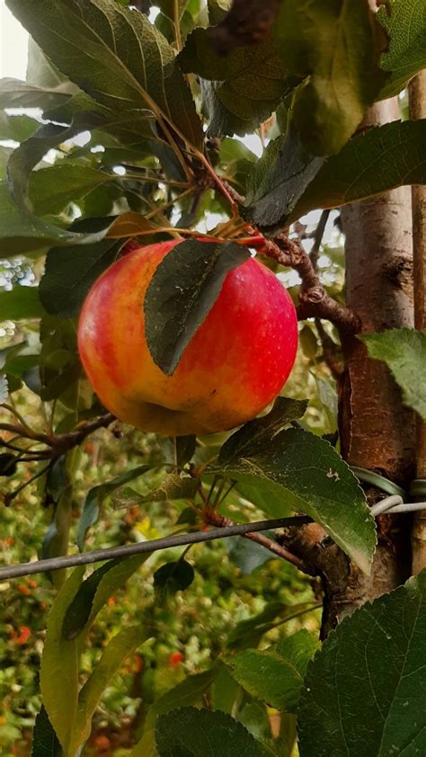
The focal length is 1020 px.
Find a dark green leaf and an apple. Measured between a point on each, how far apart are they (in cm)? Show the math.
Dark green leaf: pixel (301, 478), depth ≈ 34.9 cm
Apple: pixel (206, 363), depth ≈ 37.6 cm
Offset in the image plane ≈ 5.1 cm
Depth offset = 37.6 − 34.9 = 2.7 cm
Straight-line distance = √(offset in the image plane² + depth offset²) = √(5.1² + 2.7²) = 5.8 cm
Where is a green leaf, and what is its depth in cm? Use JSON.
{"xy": [60, 664], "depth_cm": 40.4}
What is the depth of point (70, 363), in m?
0.511
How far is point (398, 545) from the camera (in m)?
0.409
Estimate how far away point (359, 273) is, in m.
0.461
